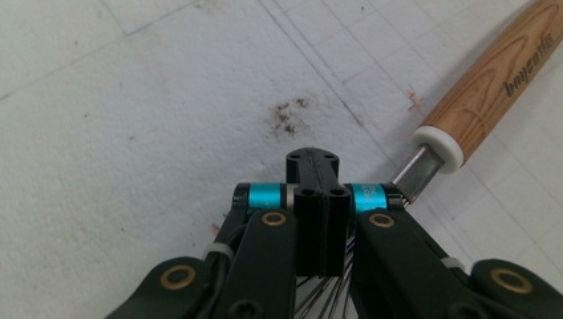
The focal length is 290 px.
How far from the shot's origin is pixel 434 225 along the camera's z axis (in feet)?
0.369

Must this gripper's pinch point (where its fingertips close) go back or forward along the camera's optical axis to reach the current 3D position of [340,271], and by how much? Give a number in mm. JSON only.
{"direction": "back", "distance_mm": 34}

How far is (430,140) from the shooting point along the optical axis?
0.102 m

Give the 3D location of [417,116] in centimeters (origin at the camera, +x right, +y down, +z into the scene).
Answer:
(6.0, -1.9, 12.6)

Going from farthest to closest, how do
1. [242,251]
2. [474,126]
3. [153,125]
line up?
[153,125], [474,126], [242,251]

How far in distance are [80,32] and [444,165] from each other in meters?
0.170

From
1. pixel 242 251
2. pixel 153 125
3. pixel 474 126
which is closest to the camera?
pixel 242 251

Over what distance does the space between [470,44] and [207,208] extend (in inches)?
5.65

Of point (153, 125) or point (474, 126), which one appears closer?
point (474, 126)

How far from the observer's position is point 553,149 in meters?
0.123

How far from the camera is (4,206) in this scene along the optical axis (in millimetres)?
111

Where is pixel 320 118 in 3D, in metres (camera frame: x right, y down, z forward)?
(0.017, -0.018, 0.125)

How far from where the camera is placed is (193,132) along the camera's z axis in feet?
0.400

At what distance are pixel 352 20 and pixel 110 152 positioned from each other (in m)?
0.126

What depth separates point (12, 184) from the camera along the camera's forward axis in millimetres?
114

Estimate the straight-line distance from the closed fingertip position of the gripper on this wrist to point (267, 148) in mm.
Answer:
21

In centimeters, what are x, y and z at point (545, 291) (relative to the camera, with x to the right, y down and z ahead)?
(4.7, 2.4, 5.1)

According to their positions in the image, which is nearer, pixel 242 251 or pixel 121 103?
pixel 242 251

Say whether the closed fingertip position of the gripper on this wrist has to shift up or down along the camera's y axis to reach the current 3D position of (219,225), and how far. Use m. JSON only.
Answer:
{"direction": "down", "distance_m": 0.018}

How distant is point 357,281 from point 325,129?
6.7cm

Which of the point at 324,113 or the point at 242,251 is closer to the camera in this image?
the point at 242,251

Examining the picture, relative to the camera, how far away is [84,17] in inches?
5.47

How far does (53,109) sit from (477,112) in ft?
0.556

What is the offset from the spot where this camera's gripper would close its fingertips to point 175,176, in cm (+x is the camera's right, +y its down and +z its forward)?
(-5.2, -0.1, 0.2)

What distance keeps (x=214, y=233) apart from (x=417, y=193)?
3.01 inches

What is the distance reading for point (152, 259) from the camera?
4.18 inches

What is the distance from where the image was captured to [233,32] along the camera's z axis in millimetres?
138
